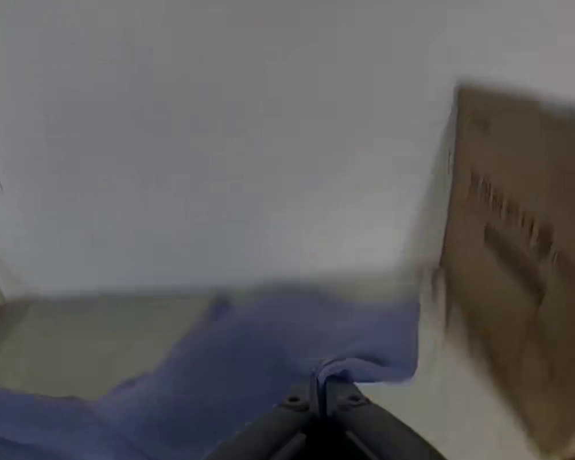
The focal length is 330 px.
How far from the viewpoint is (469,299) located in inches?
25.34

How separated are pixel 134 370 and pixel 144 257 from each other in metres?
0.320

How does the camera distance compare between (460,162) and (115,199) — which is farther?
(115,199)

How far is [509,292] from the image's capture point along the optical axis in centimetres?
48.1

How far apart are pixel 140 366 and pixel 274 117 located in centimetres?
60.3

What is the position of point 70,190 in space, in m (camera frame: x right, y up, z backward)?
(-0.574, 0.111, -0.741)

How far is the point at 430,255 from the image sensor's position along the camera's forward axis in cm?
82.7

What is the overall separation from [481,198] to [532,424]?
440 millimetres

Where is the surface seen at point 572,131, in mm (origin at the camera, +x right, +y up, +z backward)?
(362, 136, -298)

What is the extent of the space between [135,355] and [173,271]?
266 millimetres

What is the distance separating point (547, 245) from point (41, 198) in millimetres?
1141

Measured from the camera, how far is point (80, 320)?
77.7 centimetres

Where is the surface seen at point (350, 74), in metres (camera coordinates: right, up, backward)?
(0.125, 0.325, -0.623)

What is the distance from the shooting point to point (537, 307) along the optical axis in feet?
1.295

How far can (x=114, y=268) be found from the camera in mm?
851

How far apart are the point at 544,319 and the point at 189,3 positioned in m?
0.863

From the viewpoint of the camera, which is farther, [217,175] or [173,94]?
[217,175]

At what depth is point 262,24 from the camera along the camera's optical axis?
22.73 inches

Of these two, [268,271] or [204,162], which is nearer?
[204,162]

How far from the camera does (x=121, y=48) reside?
0.590m

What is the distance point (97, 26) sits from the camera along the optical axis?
1.838 feet
